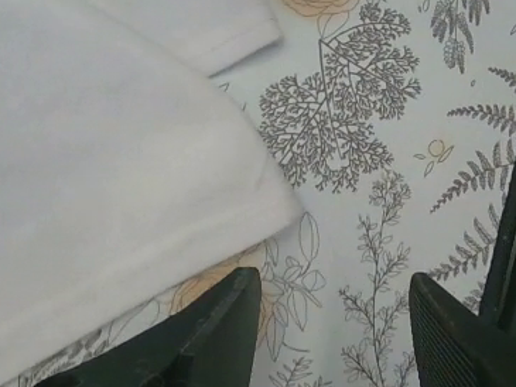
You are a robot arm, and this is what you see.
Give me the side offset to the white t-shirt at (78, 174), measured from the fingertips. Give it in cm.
Left by 9.8 centimeters

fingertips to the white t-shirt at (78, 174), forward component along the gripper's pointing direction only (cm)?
6.6 centimeters

